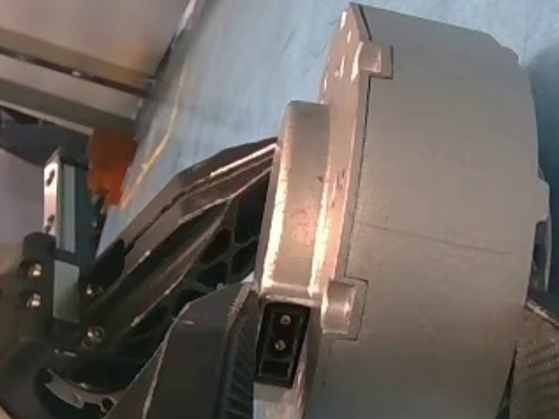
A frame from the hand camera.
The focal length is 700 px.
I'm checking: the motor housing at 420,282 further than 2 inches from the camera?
Yep
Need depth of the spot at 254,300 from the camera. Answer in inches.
3.8
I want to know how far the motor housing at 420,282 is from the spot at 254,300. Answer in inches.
0.9
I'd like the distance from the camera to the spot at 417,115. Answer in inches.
4.0
